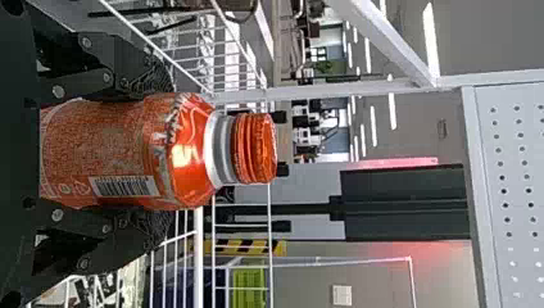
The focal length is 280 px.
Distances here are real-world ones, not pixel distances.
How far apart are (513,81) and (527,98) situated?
0.025 meters

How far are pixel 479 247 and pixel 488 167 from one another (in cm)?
9.2

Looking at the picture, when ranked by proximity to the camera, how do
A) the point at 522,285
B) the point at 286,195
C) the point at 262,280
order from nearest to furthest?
1. the point at 522,285
2. the point at 262,280
3. the point at 286,195

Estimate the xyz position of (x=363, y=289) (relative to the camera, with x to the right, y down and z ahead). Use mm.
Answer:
(601, 897, 1813)

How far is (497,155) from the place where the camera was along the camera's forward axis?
321mm

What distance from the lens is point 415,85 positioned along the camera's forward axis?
33.7 cm

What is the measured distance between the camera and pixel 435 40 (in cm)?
351.8

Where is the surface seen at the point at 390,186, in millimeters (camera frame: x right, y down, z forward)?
(539, 154, 1260)

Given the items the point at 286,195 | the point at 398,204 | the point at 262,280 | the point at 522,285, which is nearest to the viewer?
the point at 522,285

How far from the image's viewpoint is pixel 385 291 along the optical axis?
178.3 cm

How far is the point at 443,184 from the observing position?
3.995 ft

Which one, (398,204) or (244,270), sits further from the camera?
(244,270)

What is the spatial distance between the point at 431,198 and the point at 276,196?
38.52 inches

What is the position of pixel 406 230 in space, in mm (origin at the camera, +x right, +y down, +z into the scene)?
(594, 344, 1225)

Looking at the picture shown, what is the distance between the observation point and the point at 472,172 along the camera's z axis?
1.060 feet

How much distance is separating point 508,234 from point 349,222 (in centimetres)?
98.5

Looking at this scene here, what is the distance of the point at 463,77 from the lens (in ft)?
1.097

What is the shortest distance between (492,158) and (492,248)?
0.102 meters

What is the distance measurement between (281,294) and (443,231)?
1.163 metres

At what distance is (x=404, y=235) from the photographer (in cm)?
122.7

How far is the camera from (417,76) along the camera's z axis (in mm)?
306

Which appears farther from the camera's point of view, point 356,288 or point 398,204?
point 356,288

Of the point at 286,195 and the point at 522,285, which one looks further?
the point at 286,195
